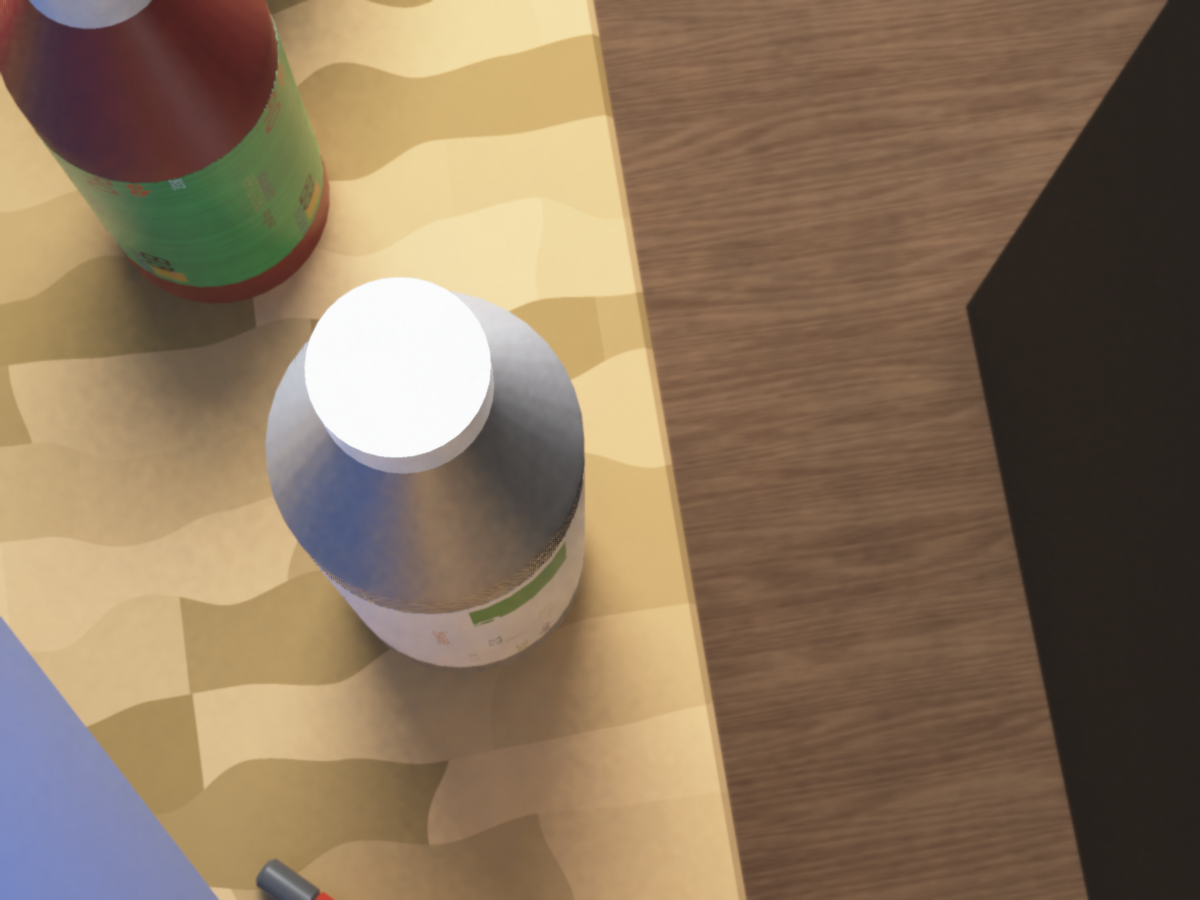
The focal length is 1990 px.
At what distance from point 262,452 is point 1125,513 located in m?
0.736

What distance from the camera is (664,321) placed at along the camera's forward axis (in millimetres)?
1437

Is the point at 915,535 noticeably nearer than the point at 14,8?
No

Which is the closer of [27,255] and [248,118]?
[248,118]

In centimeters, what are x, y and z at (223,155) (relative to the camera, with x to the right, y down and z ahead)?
(-8.1, -6.4, 42.9)

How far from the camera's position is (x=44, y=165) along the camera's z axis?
0.524 m

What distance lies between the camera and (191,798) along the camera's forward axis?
0.490 m

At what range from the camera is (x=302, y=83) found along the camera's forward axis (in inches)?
20.86

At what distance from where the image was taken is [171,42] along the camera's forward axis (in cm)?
39.6

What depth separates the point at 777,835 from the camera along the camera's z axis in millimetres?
1360

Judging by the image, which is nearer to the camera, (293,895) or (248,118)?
(248,118)

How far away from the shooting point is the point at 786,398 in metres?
1.426

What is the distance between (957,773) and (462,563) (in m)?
1.063

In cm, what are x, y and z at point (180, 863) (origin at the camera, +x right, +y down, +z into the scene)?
(-10.0, 9.8, 47.2)

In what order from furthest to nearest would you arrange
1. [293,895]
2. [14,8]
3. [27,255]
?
1. [27,255]
2. [293,895]
3. [14,8]

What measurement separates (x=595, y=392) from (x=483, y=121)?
8.0cm

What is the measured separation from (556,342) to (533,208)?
0.037m

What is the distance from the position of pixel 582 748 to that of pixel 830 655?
911mm

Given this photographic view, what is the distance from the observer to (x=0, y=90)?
52.9 cm

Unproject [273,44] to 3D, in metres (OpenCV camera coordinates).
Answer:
(-0.070, -0.087, 0.428)

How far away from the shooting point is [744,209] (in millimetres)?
1456

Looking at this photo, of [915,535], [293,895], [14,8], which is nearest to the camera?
[14,8]
